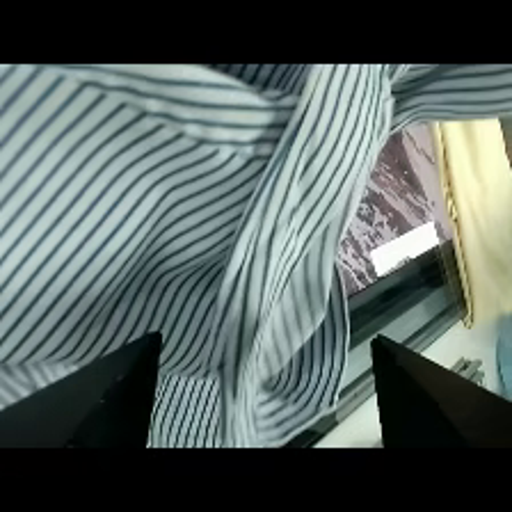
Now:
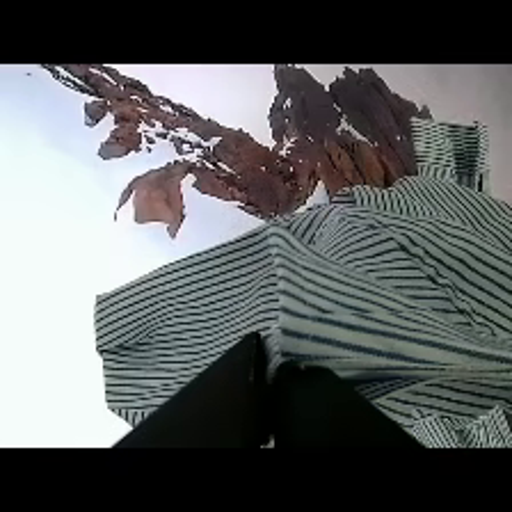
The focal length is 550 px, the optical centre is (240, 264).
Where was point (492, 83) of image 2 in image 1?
out of view
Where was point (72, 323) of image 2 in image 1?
out of view
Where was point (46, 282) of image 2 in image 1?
out of view
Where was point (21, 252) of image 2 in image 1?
out of view
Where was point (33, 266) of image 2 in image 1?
out of view
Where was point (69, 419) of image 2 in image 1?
out of view
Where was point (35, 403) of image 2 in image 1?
out of view
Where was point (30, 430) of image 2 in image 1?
out of view
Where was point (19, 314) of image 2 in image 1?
out of view
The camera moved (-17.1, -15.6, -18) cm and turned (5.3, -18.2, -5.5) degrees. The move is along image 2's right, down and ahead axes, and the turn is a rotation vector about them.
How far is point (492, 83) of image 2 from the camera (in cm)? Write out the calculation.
Match in image 1: out of view, so can't triangulate
Depth by eye ~ 63.9 cm
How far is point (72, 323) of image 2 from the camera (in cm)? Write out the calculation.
Match in image 1: out of view, so can't triangulate
Depth by eye ~ 38.3 cm
